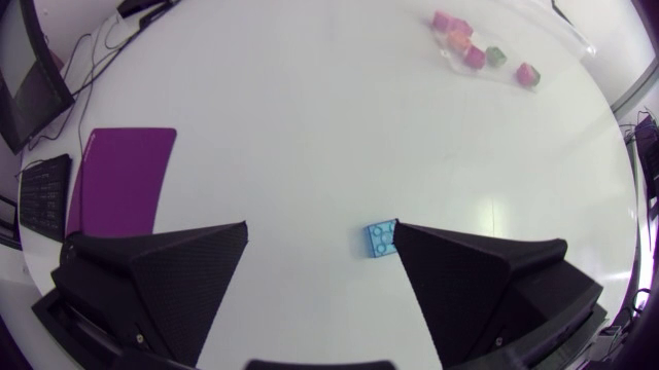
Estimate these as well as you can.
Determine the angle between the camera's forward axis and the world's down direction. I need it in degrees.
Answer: around 16°
